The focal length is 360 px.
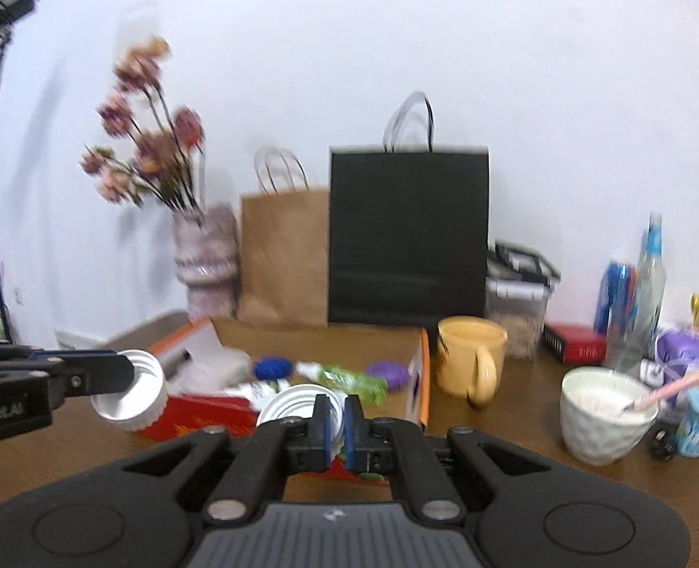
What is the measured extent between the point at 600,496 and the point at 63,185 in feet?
4.519

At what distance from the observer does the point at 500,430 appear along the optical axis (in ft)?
1.196

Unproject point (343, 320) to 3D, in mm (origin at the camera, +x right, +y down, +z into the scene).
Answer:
(-9, 62, 610)

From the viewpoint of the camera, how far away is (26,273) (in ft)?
3.608

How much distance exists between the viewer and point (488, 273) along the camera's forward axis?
0.539m

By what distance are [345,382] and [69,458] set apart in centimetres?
34.8

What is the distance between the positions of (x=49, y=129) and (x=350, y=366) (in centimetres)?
134.3

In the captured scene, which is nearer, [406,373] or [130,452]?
[130,452]

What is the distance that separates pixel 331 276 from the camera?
603 millimetres

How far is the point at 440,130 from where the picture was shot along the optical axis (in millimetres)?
603

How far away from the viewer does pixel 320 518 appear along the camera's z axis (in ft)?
0.166

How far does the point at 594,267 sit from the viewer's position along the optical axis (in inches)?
22.53

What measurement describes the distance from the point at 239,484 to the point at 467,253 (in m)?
0.515

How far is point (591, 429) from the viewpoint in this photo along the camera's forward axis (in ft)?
0.887

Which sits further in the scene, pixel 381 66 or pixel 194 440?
pixel 381 66

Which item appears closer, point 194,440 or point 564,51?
point 194,440

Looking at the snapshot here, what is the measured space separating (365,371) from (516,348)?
0.837 ft

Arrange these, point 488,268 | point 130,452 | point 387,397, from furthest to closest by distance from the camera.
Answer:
point 488,268
point 387,397
point 130,452

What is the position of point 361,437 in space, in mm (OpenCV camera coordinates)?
(4, 43, 96)

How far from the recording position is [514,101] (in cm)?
55.1

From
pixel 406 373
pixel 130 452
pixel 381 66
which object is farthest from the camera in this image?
pixel 381 66

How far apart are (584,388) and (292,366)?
39.9 cm

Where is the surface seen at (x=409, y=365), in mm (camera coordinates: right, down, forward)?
(84, 112, 491)
